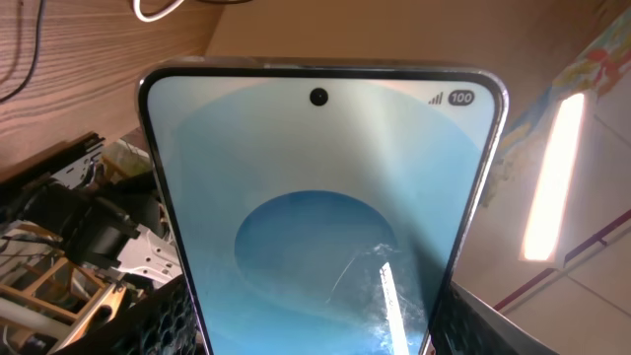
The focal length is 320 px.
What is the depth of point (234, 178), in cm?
7.4
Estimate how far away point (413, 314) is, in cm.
9.3
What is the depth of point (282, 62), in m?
0.064
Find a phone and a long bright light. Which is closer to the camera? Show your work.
Phone: at (320, 161), depth ≈ 7.1 cm
Long bright light: at (546, 210), depth ≈ 199.0 cm
Compare the depths: 7.1 < 199.0
Closer: phone
